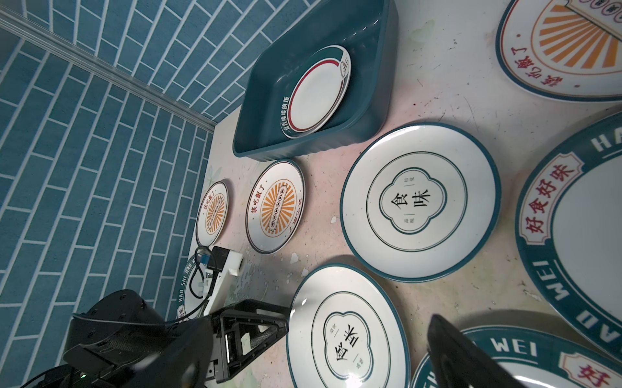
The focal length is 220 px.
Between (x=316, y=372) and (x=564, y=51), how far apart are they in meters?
0.435

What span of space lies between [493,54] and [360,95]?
0.174 m

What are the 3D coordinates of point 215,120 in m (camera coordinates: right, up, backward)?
(-0.387, 0.298, -0.843)

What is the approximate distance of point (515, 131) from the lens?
0.222 metres

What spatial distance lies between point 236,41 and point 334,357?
0.663 m

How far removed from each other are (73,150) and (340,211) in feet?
2.417

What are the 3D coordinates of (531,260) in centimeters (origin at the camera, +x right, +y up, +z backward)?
(17.7, -4.4, -18.0)

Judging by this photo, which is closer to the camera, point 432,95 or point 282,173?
point 432,95

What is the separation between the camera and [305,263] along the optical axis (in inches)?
14.33

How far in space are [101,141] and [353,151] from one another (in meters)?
0.725

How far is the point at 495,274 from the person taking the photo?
0.676 ft

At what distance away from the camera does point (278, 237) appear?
0.411 m

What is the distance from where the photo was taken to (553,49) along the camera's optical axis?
21.4 centimetres

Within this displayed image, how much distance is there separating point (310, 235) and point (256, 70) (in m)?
0.395

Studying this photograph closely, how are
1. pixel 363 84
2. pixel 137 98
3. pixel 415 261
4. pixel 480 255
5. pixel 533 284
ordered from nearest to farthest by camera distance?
pixel 533 284 → pixel 480 255 → pixel 415 261 → pixel 363 84 → pixel 137 98

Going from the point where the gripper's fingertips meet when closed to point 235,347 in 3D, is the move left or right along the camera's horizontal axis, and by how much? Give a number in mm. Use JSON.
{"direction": "left", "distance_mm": 90}

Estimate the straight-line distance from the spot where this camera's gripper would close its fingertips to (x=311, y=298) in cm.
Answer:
25.4

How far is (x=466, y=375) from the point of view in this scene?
67mm

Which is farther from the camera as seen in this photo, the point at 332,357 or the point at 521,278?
the point at 332,357

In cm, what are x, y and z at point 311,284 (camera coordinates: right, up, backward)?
(-0.7, -11.6, -33.4)

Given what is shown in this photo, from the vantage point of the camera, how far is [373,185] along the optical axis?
31.3 cm

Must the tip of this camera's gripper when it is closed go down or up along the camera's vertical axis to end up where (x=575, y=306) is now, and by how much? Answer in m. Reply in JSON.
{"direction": "down", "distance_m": 0.021}

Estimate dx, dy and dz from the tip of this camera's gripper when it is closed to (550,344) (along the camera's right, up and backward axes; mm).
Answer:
(179, -50, -71)

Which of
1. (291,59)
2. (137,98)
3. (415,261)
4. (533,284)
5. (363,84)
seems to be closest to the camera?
(533,284)

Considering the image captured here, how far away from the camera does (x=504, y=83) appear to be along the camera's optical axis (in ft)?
0.784

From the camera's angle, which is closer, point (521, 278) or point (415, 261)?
point (521, 278)

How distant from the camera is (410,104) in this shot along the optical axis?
30.7cm
